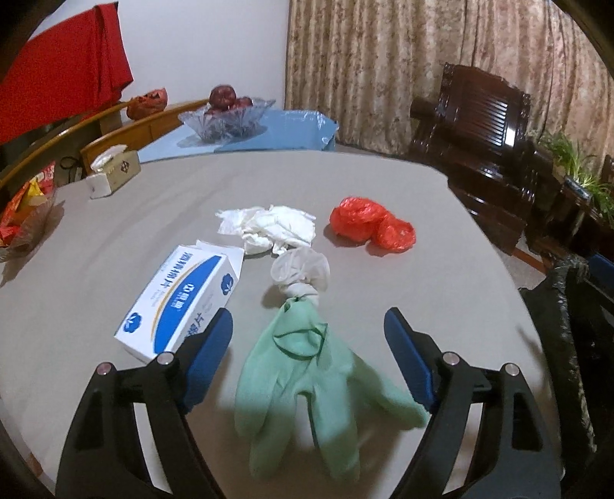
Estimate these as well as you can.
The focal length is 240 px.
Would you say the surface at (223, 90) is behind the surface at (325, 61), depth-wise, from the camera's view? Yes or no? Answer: No
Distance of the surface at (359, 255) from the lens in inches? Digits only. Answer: 9.0
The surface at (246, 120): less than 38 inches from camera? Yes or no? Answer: Yes
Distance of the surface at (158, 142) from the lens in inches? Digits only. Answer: 23.7
